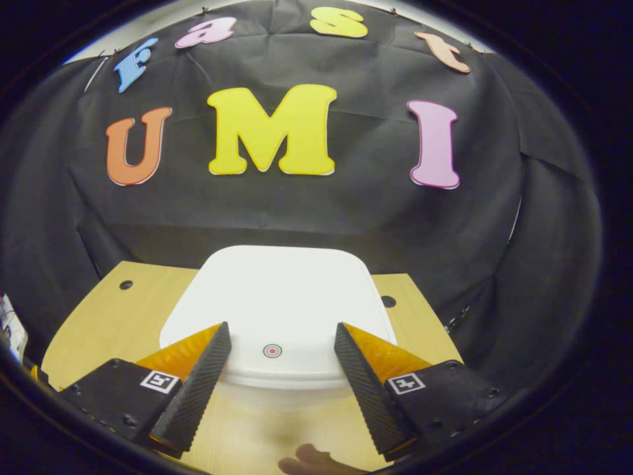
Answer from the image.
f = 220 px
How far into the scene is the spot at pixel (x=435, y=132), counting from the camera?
45.1 cm
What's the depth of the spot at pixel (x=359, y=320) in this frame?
17.4 cm
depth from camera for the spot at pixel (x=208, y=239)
60.6 cm
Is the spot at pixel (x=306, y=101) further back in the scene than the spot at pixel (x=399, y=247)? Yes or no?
no
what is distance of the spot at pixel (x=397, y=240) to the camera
63.7 cm
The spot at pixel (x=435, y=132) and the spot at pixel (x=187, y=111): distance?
71.9 cm
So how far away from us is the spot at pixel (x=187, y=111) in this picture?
42.6 cm
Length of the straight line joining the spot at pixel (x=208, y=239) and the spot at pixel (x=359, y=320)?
58.3 cm
